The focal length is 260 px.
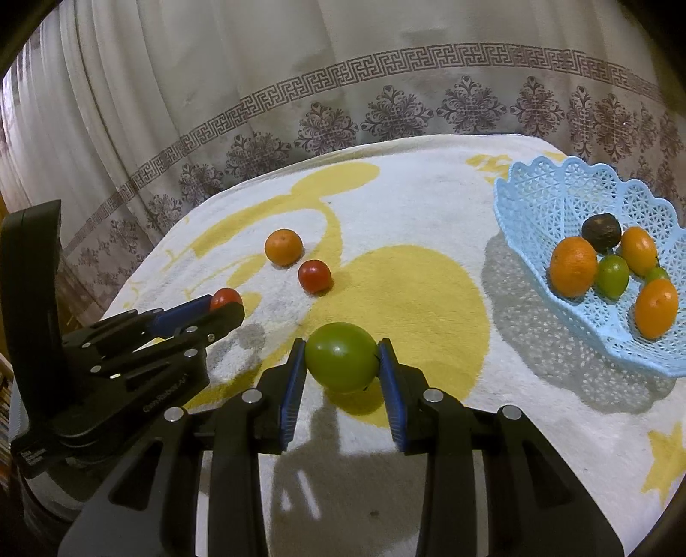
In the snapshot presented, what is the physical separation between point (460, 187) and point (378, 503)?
0.30 metres

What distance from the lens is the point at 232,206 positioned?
17.62 inches

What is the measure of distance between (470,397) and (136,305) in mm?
451

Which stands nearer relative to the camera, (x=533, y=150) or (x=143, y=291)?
(x=533, y=150)

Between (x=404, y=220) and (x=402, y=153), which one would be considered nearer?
(x=404, y=220)

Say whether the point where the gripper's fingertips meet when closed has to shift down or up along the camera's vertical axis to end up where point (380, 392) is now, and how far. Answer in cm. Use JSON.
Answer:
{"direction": "down", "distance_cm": 3.2}

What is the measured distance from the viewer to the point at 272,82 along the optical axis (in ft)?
1.34

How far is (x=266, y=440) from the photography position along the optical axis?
6.4 centimetres

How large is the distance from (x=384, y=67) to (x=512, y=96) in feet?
0.86

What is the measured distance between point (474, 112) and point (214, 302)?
1.817ft

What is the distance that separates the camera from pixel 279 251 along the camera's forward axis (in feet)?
0.86

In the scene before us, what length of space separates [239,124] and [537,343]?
2.133 feet

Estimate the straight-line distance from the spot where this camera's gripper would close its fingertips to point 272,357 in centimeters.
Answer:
9.0

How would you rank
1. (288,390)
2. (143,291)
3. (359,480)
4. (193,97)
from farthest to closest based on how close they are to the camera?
(193,97) → (143,291) → (359,480) → (288,390)

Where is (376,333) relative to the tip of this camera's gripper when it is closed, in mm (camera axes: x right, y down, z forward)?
(24, 1, 53)

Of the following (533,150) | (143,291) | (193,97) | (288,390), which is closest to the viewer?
(288,390)

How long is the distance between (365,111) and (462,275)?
0.42m

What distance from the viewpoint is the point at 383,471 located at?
0.12 m

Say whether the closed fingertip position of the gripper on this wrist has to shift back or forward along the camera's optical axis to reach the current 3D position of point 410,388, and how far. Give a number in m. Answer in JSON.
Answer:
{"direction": "back", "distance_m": 0.045}

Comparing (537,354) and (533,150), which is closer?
(537,354)

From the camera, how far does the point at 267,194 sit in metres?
0.44

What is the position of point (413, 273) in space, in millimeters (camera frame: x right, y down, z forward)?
(60, -7, 209)

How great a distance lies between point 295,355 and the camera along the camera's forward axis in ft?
0.36

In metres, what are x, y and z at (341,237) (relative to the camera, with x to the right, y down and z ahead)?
(0.002, -0.047, 0.280)

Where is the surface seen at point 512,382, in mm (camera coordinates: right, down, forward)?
(98, 57, 118)

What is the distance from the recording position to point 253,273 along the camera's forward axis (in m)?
0.29

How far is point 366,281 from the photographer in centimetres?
22.3
